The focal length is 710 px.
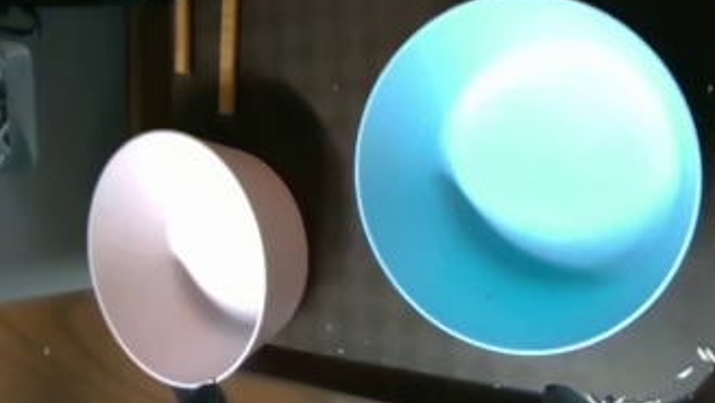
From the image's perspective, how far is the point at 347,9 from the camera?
1.031 ft

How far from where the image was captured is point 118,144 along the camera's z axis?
40.5 centimetres

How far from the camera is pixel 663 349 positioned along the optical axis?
0.254 meters

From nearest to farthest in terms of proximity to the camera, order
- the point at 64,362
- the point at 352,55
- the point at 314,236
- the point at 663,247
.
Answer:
the point at 663,247, the point at 352,55, the point at 314,236, the point at 64,362

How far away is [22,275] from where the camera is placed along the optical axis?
0.369m

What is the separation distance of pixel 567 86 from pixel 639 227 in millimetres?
57

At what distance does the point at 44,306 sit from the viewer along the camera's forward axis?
1.563ft

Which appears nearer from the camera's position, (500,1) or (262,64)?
(500,1)

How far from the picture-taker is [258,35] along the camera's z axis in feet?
1.131

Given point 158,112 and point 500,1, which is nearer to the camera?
point 500,1

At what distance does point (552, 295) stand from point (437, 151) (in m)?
0.071

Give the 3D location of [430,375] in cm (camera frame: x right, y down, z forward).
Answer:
(3.2, 7.6, 31.1)

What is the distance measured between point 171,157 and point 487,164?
0.152 meters

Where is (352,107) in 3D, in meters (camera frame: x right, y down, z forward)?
(-0.002, -0.042, 0.318)

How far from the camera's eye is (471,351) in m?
0.298

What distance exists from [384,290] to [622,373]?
106 mm

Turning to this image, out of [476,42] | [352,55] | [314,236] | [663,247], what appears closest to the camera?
[663,247]

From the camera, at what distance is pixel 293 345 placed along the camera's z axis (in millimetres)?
354

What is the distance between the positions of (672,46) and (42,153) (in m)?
0.303

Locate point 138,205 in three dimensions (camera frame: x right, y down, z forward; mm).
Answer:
(-111, 2, 363)

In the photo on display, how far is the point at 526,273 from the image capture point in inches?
10.69

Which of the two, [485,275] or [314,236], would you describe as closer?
[485,275]

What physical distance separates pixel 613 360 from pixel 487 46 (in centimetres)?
12.7
